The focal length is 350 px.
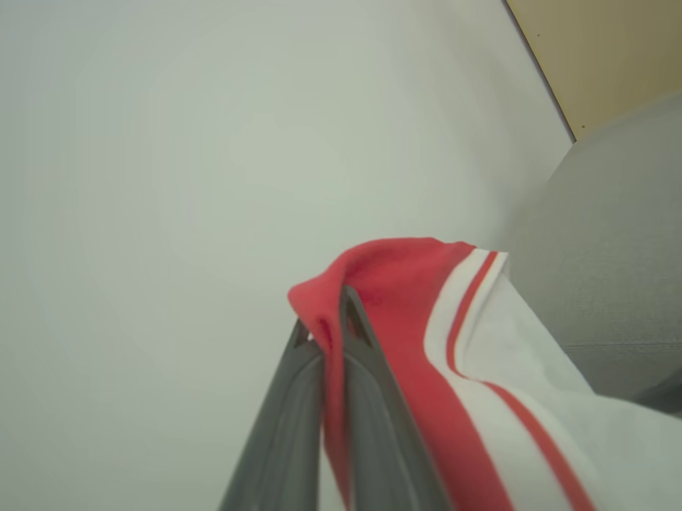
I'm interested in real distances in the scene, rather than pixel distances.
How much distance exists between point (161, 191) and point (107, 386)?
29.7cm

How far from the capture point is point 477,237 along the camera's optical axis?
0.92 m

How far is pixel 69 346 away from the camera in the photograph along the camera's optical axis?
1.489 feet

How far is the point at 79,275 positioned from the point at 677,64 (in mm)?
1529

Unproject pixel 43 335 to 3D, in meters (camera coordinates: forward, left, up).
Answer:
(0.442, 0.388, -0.105)

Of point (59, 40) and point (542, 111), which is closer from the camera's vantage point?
point (59, 40)

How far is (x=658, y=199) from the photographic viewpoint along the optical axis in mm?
491

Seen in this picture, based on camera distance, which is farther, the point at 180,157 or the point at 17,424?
the point at 180,157

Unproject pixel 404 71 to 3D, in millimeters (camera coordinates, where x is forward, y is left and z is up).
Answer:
(893, -166, 479)

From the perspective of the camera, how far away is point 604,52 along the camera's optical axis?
1.02 meters

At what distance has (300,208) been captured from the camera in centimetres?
67.9

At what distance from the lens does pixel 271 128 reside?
67.4cm

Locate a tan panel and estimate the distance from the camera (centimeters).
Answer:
(637, 49), 97.4 centimeters

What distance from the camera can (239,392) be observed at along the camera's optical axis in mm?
556

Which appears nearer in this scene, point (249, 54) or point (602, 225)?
point (602, 225)

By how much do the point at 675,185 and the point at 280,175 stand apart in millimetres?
626

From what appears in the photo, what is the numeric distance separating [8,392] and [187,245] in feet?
0.94

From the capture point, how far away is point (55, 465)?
1.366 ft
